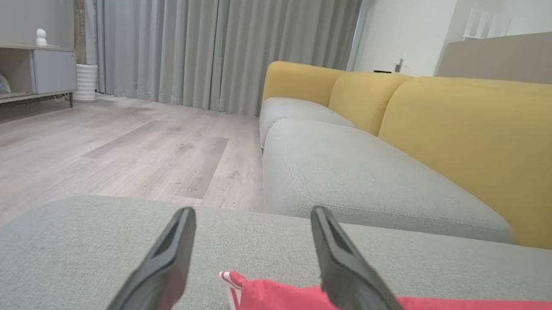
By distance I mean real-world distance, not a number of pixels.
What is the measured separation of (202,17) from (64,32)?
4.597 ft

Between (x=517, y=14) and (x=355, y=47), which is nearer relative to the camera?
(x=517, y=14)

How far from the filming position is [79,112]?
2.419 m

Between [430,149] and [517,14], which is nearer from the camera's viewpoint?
[430,149]

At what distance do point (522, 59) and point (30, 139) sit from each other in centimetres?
247.0

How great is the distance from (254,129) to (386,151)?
6.198 ft

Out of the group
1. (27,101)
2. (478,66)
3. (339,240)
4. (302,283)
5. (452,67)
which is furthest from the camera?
(27,101)

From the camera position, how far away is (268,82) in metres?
2.923

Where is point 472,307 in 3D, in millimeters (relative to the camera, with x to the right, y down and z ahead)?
(199, 153, 290)

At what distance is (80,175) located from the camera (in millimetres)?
1281

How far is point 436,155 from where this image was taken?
45.42 inches

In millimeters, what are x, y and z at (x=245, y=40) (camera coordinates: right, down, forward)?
(-357, -1303, 3520)

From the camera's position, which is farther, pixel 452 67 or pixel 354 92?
pixel 354 92

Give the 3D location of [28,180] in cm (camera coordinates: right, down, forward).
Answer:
(-105.4, 10.2, 114.6)

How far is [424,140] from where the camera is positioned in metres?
1.260

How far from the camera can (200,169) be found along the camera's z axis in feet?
5.365

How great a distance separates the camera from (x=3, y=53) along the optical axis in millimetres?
1976

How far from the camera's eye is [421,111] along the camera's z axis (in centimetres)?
133.7

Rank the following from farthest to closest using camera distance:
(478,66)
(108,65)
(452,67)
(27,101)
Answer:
(108,65) > (27,101) > (452,67) > (478,66)

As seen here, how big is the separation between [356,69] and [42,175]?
9.814 ft

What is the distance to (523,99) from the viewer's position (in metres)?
0.869

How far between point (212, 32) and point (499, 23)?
2688mm

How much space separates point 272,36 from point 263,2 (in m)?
0.357
